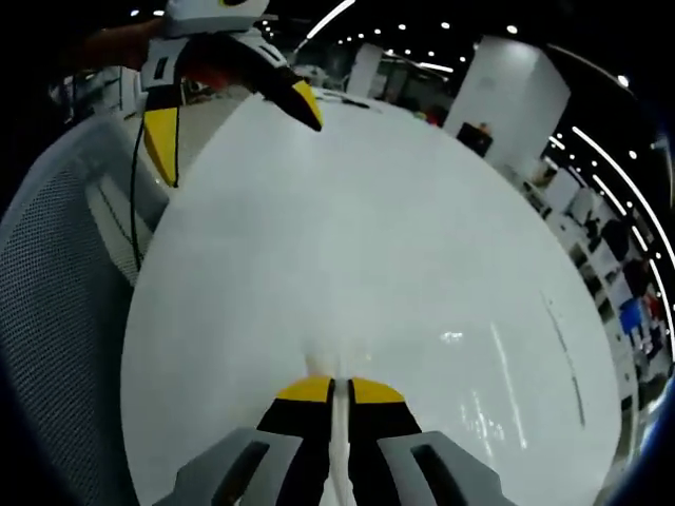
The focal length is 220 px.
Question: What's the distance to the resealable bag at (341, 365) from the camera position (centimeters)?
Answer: I'd say 15.1 centimeters.

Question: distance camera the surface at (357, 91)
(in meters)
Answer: Somewhere near 4.307 meters.

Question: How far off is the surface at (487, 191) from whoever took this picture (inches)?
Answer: Roughly 20.9 inches from the viewpoint.

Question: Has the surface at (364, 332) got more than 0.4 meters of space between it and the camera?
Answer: no

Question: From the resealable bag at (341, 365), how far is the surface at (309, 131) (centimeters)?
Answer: About 48.3 centimeters, straight-line.

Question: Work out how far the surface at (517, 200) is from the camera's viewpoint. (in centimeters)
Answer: It's about 64.2 centimeters away.

